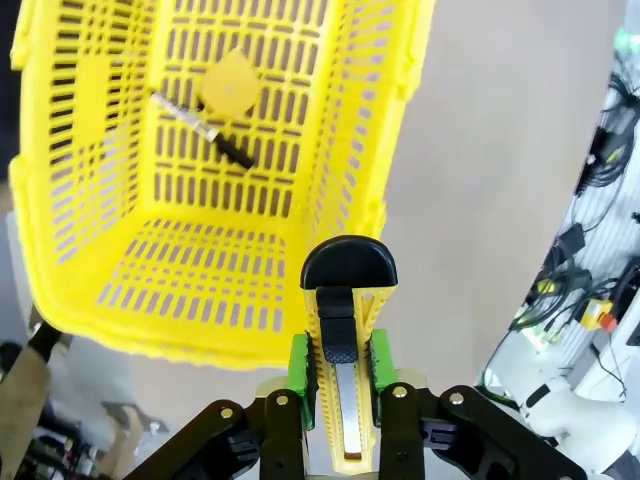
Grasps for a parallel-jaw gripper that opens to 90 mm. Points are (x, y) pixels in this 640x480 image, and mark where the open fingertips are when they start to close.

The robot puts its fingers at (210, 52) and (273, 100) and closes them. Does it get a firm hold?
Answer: Yes

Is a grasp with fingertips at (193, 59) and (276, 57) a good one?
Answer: No

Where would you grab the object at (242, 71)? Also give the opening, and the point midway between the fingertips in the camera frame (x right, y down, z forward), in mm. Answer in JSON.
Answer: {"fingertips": [[201, 105], [263, 68]], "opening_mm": 75, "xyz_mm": [-91, -162, 344]}

